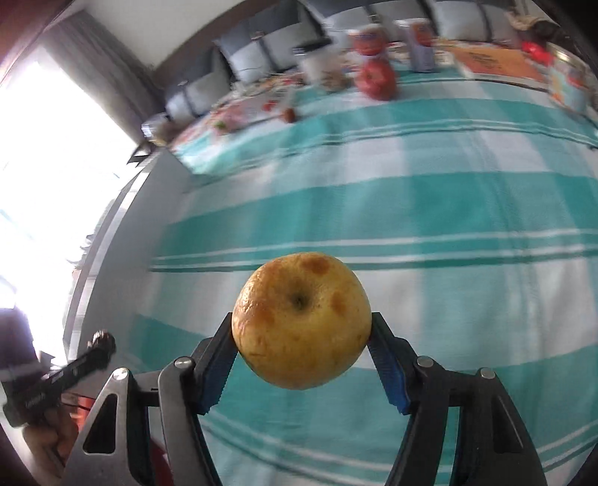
- Need depth of pixel [308, 430] from the camera. (Unit: centimetres)
- I'd estimate 13.5cm.
- Which is nearest the camera out of pixel [186, 361] and pixel [162, 358]?
- Pixel [186, 361], it seems.
- Estimate how far from the lens pixel [295, 95] is. (Unit: centimetres)
- About 41.9cm from the camera.
- Can you tell how much farther the camera is from pixel [392, 206] than from pixel [466, 286] (centimetres)?
- Just about 6.0cm.
- So how far away from us is pixel [279, 320] in this picture (centimetres)?
- 8.1cm, roughly.
- Distance, pixel [392, 206] to pixel [295, 95] (centimetres)?
- roughly 39.6cm
- If you measured straight from pixel [466, 286] to pixel [186, 361] with a ruler, what would you get (centimetres)?
- The distance is about 17.5cm.
- What's the spatial distance between pixel [308, 430] and pixel [279, 320] (centimetres)?
- Estimated: 11.9cm.
